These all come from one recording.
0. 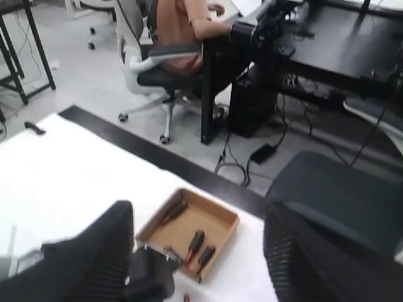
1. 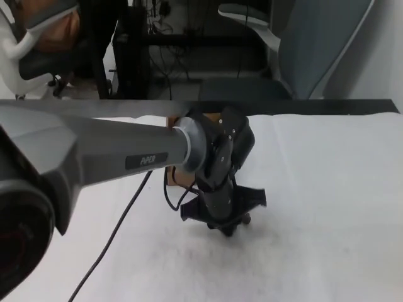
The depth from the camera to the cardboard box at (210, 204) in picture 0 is 0.7m.
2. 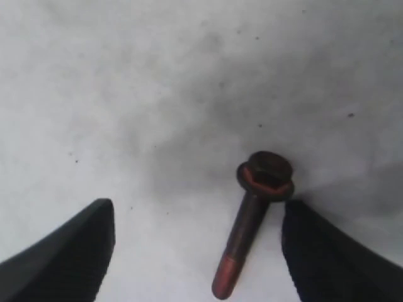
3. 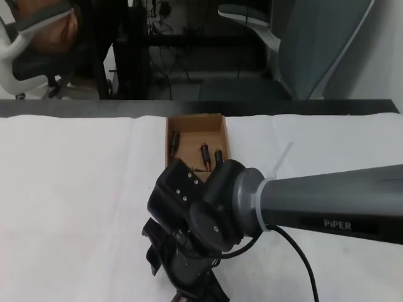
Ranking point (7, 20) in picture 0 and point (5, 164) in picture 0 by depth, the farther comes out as point (7, 20) in picture 0.
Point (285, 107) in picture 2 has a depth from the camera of 0.1m.
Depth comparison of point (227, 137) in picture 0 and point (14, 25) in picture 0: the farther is point (14, 25) in picture 0.
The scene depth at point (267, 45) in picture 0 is 1.3m.
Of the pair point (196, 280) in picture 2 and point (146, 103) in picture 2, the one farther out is point (196, 280) in picture 2.
